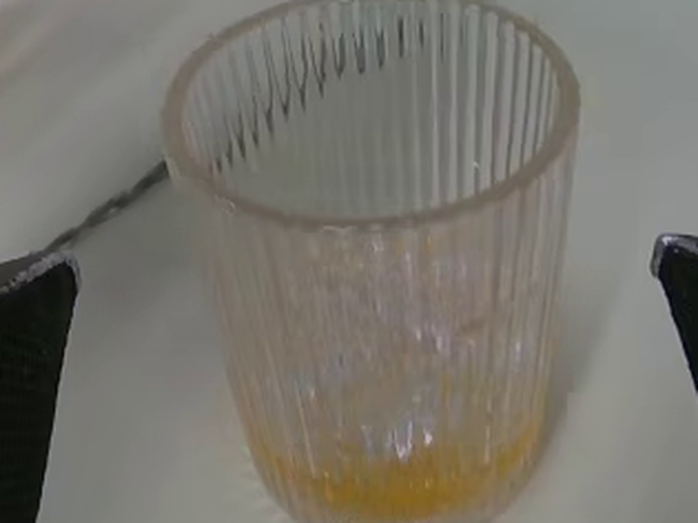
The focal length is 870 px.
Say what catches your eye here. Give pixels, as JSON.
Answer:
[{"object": "glass", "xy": [371, 264]}]

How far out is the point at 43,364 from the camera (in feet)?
0.291

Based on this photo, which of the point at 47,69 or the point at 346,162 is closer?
the point at 346,162

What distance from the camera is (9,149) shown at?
0.974 ft

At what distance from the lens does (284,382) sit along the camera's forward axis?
0.502 feet

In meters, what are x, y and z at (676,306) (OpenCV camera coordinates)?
(0.038, 0.005, 0.103)

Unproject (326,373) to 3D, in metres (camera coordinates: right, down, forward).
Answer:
(-0.004, 0.018, 0.146)

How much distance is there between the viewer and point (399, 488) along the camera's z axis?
168mm

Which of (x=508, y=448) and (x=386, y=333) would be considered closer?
(x=386, y=333)

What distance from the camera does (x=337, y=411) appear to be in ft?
0.501

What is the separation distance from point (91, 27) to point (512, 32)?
24.8cm

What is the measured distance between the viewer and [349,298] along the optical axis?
0.131 metres

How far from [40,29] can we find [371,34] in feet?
0.781

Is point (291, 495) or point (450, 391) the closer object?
point (450, 391)

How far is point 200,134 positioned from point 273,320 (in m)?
0.037

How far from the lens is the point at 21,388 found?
0.082 meters

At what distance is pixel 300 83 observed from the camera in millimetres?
171

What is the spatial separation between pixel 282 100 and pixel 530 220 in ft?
0.202
